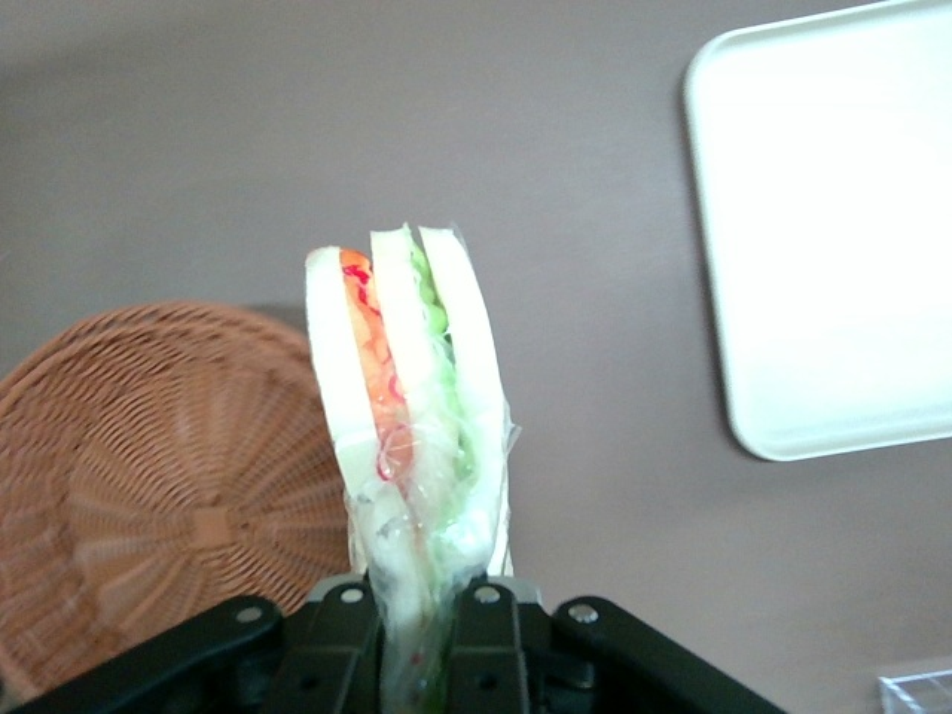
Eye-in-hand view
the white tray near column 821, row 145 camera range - 35 cm
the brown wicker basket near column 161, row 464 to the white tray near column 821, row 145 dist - 47 cm
